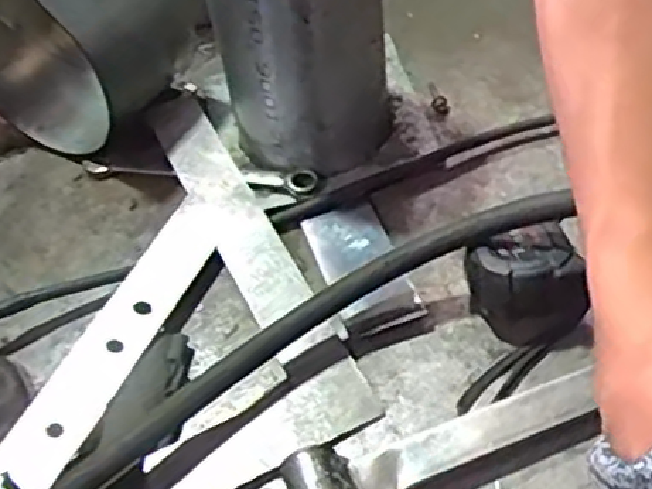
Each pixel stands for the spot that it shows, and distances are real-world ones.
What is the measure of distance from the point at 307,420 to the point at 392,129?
23.6 centimetres

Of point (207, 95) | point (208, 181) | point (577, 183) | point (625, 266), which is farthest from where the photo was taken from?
point (207, 95)

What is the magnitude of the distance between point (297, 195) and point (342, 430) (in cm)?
17.8

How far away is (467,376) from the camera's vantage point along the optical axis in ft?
1.628

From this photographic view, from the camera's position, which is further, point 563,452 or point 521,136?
point 521,136

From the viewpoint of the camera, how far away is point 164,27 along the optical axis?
0.663 metres

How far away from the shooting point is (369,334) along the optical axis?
0.519 metres

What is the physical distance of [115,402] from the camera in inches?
19.75

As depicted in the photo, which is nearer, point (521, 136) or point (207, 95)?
point (521, 136)

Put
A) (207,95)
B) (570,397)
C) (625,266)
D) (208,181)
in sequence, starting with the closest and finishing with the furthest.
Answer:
(625,266) < (570,397) < (208,181) < (207,95)

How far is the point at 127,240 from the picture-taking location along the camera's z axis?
23.48 inches

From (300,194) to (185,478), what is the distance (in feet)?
0.699

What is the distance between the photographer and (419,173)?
59.4 centimetres

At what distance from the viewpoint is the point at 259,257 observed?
55.8 cm

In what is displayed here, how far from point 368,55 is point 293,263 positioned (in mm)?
146

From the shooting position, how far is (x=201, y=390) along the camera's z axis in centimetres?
47.4

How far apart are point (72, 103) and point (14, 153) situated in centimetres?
5.9

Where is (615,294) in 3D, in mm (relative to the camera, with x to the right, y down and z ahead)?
(104, 18, 299)

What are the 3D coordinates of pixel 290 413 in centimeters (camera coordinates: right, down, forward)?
(-2.1, 9.8, 49.0)

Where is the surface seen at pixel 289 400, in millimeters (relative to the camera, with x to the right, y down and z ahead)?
(-21, 91, 493)

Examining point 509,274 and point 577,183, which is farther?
point 509,274

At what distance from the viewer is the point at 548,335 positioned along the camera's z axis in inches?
19.75

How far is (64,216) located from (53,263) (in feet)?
0.131
